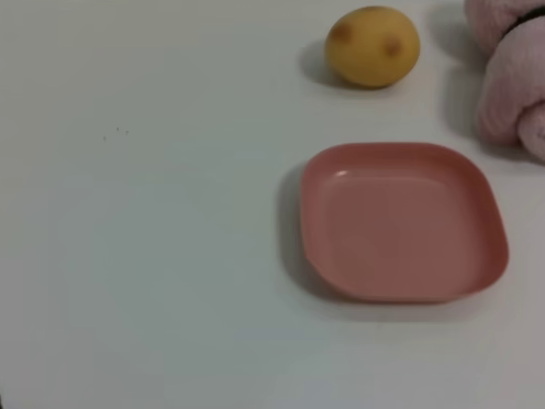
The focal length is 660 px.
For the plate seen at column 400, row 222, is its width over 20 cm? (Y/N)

N

